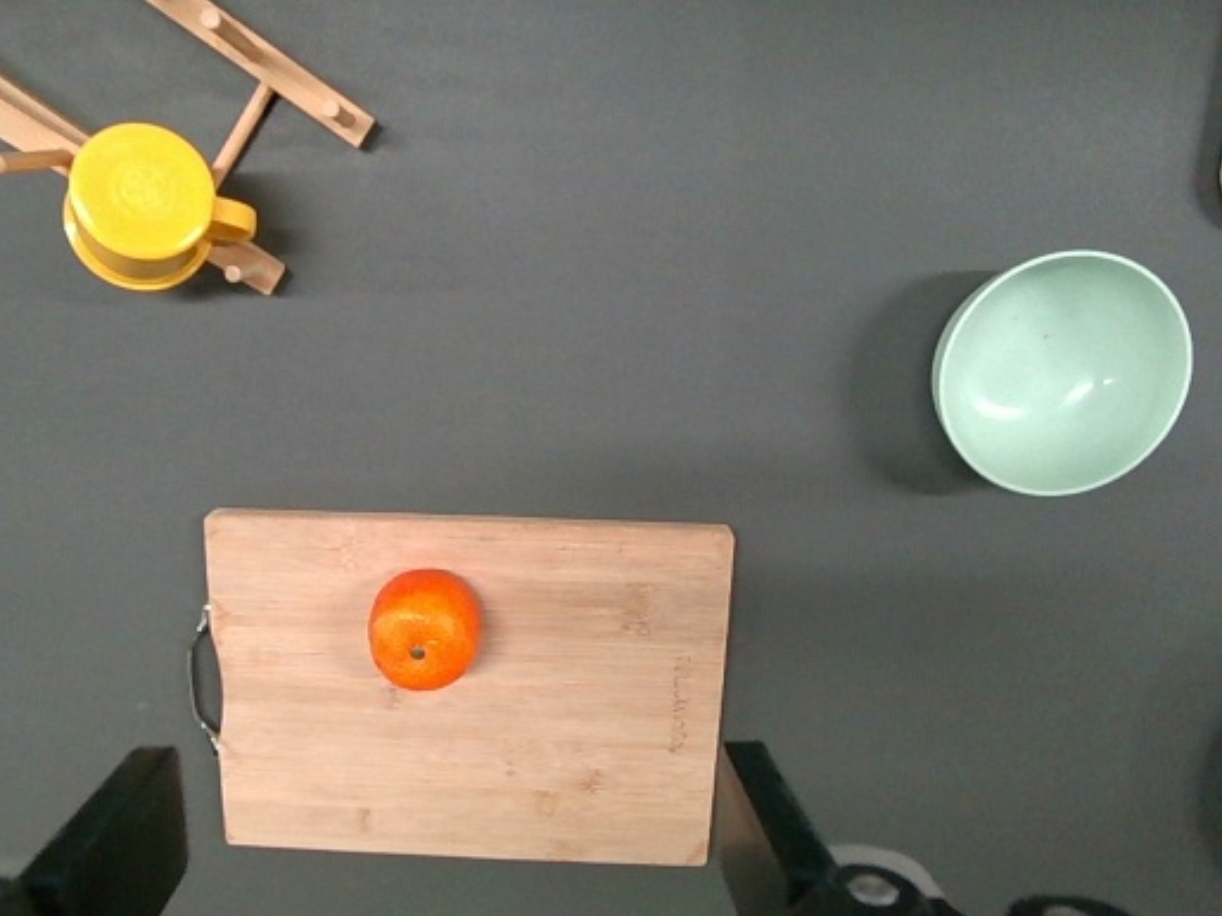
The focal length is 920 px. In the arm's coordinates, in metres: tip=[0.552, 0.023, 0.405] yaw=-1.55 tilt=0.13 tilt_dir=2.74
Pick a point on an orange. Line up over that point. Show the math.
Orange: at (423, 622)
Where the gripper would land: (530, 421)
Error right in the image: about -0.061 m
Error up in the image: about -0.106 m
Image right, in the arm's axes = (cos(yaw), sin(yaw)) = (cos(-1.55), sin(-1.55)) = (0.021, -1.000)
Image up, in the arm's axes = (-sin(yaw), cos(yaw)) = (1.000, 0.021)
Move = error right * image right + error up * image up = -0.061 * (0.021, -1.000) + (-0.106) * (1.000, 0.021) = (-0.107, 0.059) m
Goal = tip + move = (0.552, 0.023) + (-0.107, 0.059) = (0.445, 0.082) m
Distance to move = sqrt((-0.107)^2 + 0.059^2) = 0.122 m
Lined up to begin with (within 0.02 m)? 0.122 >= 0.02, so no
